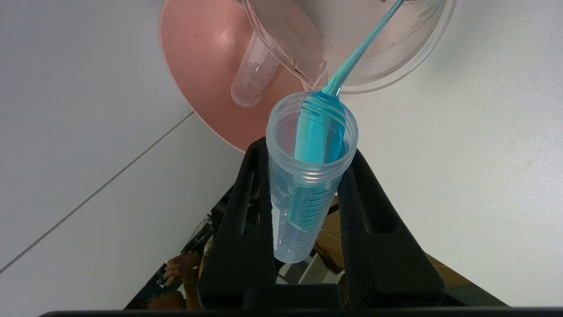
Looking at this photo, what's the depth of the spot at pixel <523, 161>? Depth: 20.8 centimetres.
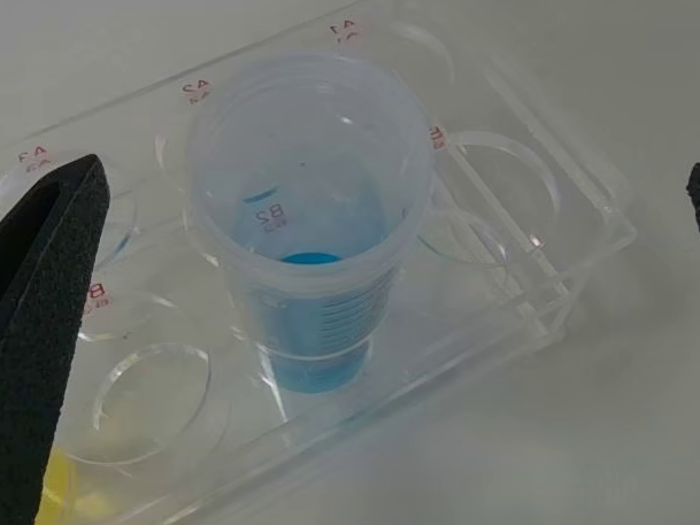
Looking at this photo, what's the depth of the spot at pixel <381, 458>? Depth: 19.9 centimetres.
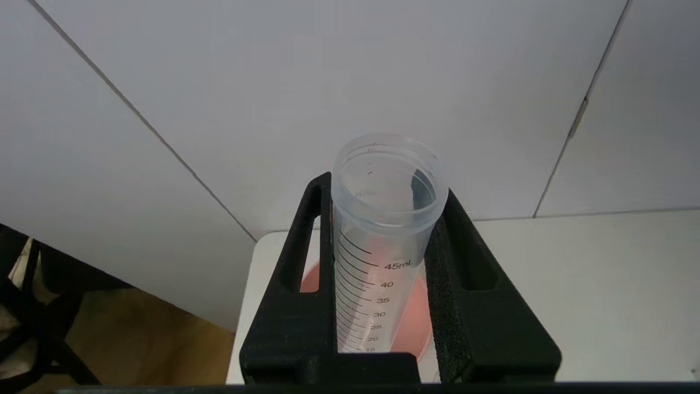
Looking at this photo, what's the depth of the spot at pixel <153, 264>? Depth: 68.3 centimetres.
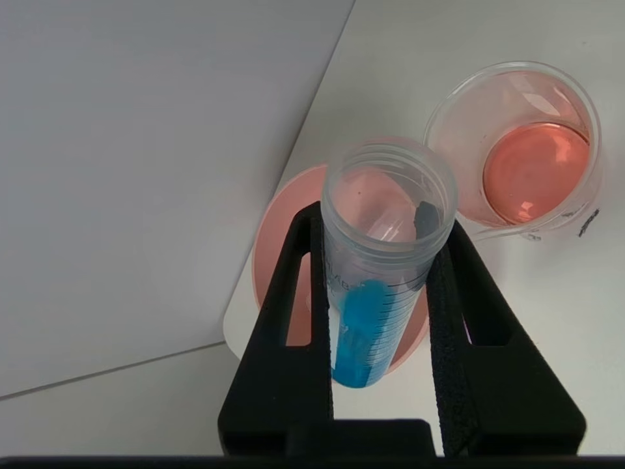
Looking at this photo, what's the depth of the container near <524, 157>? Depth: 27.8 centimetres.
